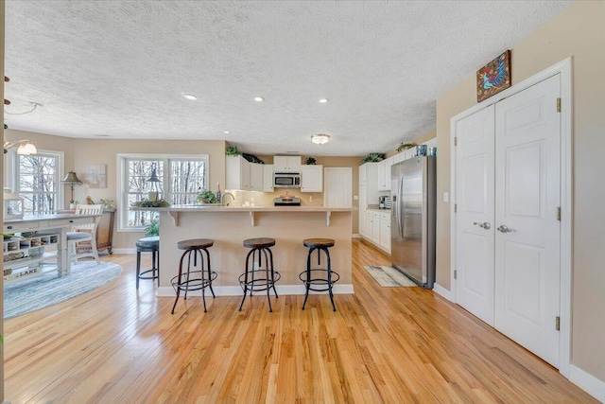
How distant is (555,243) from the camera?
1548 millimetres

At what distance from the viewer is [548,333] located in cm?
159

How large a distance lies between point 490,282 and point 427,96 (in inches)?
86.0

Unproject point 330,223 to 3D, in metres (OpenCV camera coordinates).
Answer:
(0.36, 0.28, 2.80)

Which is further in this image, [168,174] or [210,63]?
[168,174]

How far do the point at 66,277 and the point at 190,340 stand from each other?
9.57ft

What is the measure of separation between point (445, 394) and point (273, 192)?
18.2ft

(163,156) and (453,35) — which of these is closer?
(453,35)

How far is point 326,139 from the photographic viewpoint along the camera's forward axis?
4137mm

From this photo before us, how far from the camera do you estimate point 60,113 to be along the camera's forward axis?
3.28 metres

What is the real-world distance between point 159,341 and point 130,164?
4.43 meters

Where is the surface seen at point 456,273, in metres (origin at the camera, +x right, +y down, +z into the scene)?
(1.74, 0.81, 2.48)

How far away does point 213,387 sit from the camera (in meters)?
1.39

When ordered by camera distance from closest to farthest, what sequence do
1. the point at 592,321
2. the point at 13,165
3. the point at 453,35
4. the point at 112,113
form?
the point at 592,321 < the point at 453,35 < the point at 112,113 < the point at 13,165

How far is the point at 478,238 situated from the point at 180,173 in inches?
211

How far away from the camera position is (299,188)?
6.40m

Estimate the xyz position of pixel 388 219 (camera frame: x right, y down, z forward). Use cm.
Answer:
(180, 37, 456)

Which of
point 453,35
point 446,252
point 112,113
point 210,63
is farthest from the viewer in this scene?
point 112,113

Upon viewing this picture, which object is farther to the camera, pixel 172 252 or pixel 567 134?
pixel 172 252

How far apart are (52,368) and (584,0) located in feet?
14.1

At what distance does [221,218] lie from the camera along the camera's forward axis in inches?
108

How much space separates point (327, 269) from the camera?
257 centimetres

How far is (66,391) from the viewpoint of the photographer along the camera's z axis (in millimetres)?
1367
